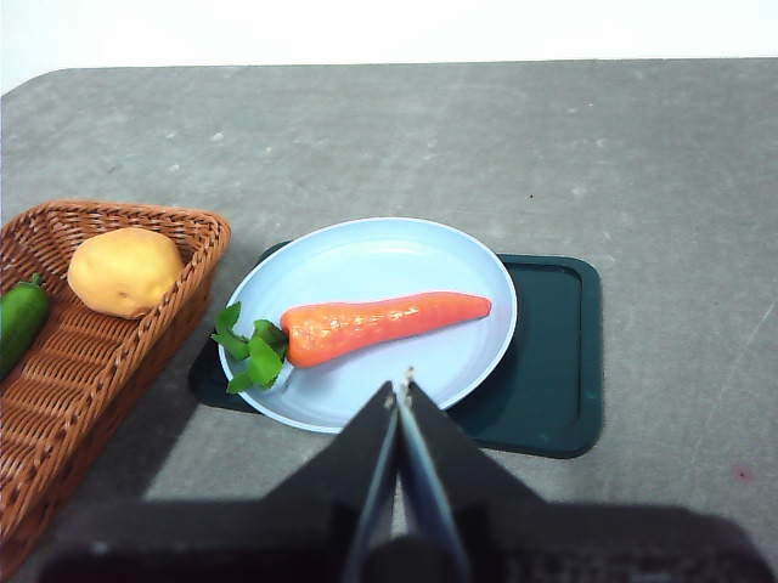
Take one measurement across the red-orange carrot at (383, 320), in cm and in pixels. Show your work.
True span: about 13.4 cm
Edges: (289, 339), (489, 299)
Span in pixels = sqrt((489 - 289)^2 + (339 - 299)^2) = 204 px
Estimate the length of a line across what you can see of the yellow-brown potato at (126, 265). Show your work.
True span: about 6.5 cm
Edges: (114, 316), (136, 228)
Span in pixels = sqrt((136 - 114)^2 + (316 - 228)^2) = 91 px
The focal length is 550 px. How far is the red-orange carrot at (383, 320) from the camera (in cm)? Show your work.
Distance from the camera = focal length * true span / span in pixels = 550 * 13.4 / 204 = 36.1 cm
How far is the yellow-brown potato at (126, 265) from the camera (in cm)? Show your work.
Distance from the camera = focal length * true span / span in pixels = 550 * 6.5 / 91 = 39.3 cm
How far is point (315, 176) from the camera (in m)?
0.56
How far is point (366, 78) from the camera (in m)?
0.72
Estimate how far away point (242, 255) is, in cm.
47.8
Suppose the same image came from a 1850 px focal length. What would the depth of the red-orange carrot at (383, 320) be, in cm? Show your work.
Distance from the camera = focal length * true span / span in pixels = 1850 * 13.4 / 204 = 121.5 cm
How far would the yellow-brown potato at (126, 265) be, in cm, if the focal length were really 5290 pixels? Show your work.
Distance from the camera = focal length * true span / span in pixels = 5290 * 6.5 / 91 = 377.9 cm
